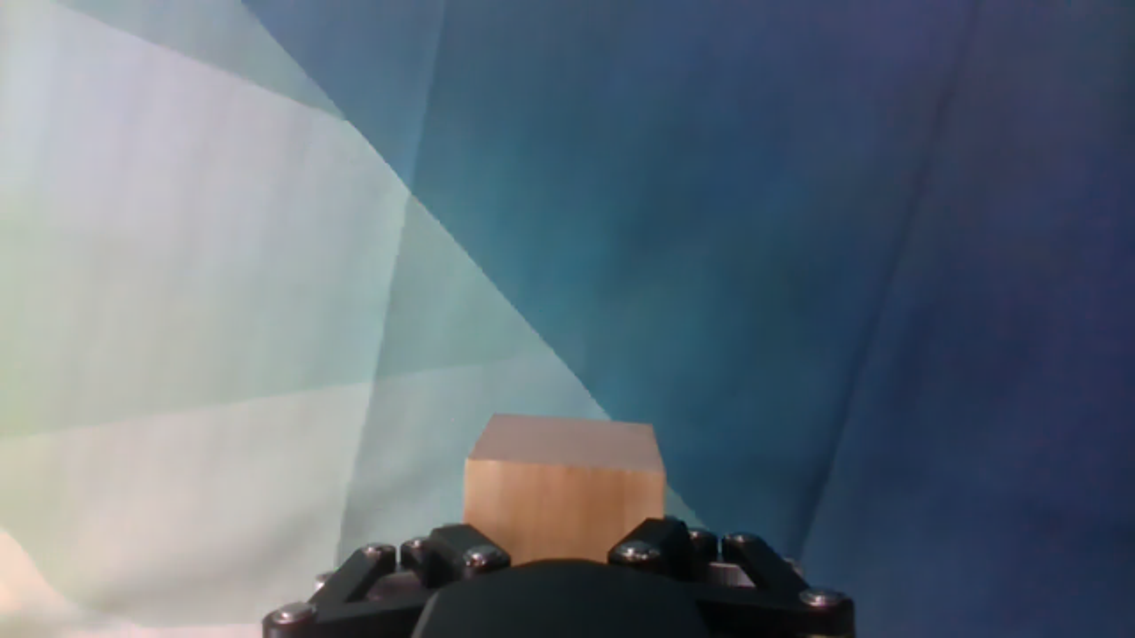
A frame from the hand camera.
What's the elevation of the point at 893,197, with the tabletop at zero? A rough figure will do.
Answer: 0 centimetres.
